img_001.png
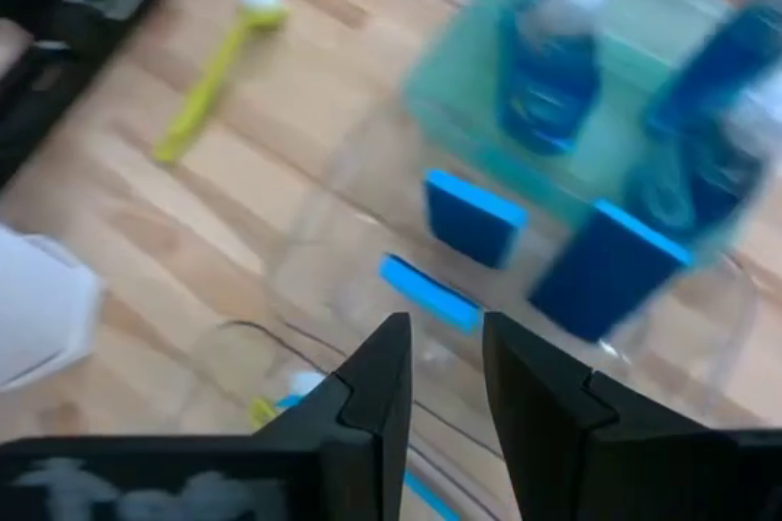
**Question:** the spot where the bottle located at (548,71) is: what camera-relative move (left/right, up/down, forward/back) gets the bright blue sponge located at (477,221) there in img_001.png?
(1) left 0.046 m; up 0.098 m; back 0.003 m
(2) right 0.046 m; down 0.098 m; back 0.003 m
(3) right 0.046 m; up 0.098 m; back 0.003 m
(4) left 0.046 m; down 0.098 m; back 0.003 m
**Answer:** (3) right 0.046 m; up 0.098 m; back 0.003 m

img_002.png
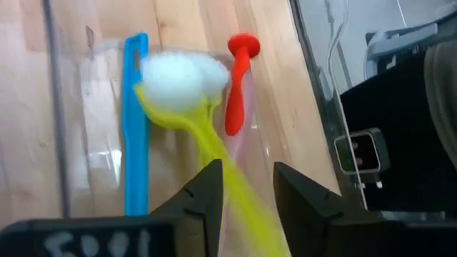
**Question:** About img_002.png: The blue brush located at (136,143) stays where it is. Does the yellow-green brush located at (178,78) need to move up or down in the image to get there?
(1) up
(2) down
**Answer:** (2) down

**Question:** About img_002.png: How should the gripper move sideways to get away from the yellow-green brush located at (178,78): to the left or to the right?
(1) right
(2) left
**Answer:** (1) right

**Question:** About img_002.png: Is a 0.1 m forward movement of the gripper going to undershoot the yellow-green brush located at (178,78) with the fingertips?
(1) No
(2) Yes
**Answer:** (1) No

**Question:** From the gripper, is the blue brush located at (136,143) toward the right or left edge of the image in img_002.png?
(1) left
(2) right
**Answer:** (1) left

